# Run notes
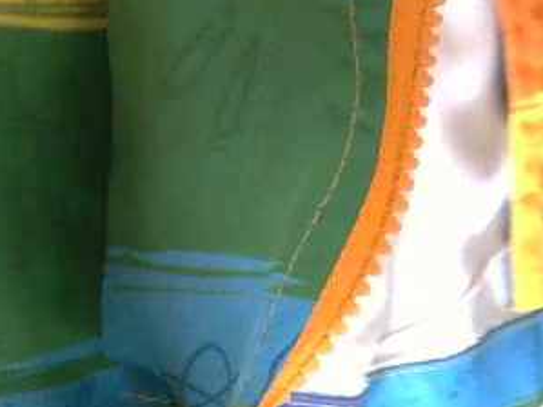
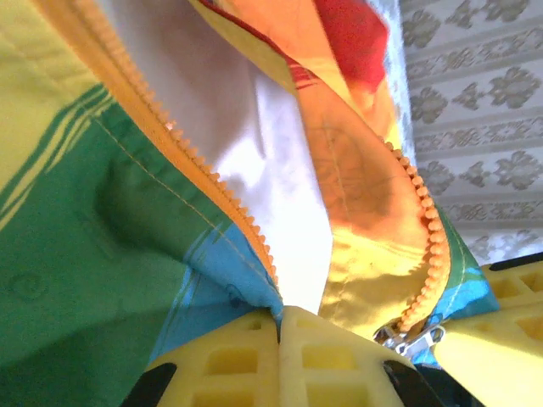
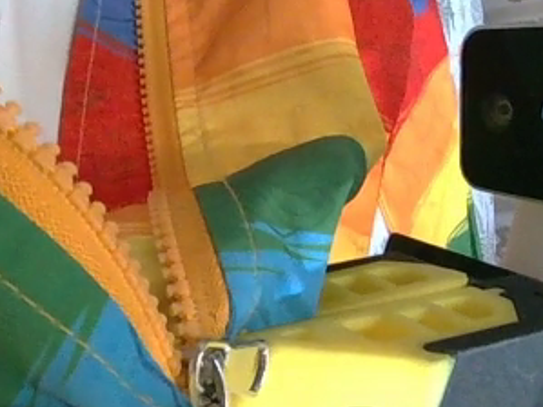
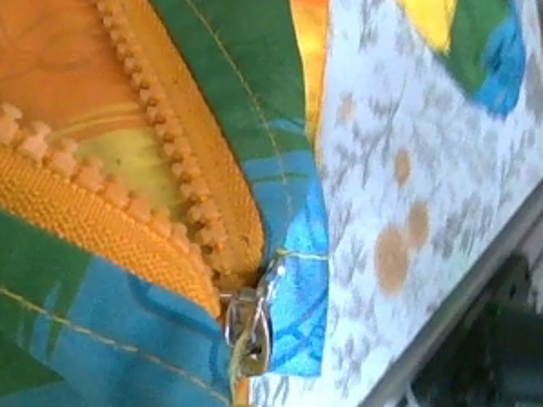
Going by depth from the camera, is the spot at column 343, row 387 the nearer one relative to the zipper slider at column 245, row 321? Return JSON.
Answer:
{"answer": false}
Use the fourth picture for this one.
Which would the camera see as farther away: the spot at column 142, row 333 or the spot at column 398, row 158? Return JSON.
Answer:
{"answer": "spot at column 398, row 158"}
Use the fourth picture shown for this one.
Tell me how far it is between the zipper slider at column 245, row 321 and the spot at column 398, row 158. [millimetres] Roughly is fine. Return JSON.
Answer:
{"answer_mm": 323}
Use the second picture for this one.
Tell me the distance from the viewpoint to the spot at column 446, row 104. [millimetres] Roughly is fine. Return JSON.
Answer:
{"answer_mm": 613}
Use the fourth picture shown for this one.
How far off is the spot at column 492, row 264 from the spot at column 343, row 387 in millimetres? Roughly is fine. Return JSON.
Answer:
{"answer_mm": 211}
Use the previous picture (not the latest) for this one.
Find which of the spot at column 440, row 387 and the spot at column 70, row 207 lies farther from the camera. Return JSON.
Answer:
{"answer": "spot at column 440, row 387"}
